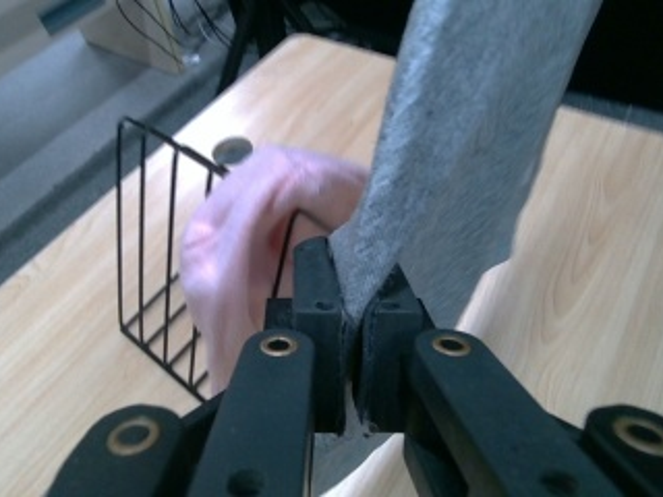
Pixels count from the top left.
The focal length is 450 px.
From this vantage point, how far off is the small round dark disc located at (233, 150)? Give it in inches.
21.2 in
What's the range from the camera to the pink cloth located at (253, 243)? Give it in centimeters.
22.3 cm
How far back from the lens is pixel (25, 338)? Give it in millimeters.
396 mm
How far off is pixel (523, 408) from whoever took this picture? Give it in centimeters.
6.1 cm
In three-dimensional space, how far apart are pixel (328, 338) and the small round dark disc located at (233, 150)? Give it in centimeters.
49.3 cm
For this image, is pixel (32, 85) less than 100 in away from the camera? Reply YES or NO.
YES
